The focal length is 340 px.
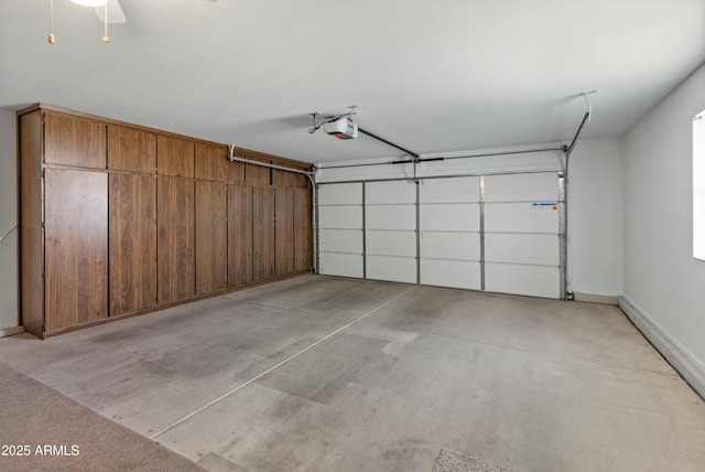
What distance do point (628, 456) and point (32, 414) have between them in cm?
366

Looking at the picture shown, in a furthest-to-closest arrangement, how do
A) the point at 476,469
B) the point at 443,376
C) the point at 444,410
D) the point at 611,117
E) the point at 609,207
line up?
the point at 609,207 > the point at 611,117 > the point at 443,376 > the point at 444,410 > the point at 476,469

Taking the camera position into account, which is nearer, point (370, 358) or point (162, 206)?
point (370, 358)

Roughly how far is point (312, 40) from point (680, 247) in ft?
11.9

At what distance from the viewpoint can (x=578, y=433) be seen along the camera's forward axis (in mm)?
2068

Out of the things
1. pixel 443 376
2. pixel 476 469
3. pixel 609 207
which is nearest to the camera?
pixel 476 469

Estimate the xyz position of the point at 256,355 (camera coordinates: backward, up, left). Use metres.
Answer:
(-3.26, -1.14, 0.92)

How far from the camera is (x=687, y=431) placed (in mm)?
2090

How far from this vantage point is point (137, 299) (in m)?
4.60

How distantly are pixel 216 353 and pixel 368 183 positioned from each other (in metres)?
4.96

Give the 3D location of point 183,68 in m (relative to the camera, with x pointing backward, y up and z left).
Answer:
(-2.81, 1.37, 1.39)

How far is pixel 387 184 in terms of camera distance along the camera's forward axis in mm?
7191

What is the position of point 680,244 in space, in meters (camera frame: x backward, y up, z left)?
(-3.10, -0.07, -2.97)

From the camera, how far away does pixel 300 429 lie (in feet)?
6.92

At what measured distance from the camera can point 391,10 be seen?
6.58ft

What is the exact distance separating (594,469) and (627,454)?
0.93 feet

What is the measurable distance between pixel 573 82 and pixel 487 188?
315cm

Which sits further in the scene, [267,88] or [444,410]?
[267,88]

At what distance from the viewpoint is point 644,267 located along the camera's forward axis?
13.6 feet

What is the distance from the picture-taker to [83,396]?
8.21ft

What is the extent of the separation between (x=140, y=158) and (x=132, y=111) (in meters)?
0.84

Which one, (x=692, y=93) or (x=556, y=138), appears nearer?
(x=692, y=93)

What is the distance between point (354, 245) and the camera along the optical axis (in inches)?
300
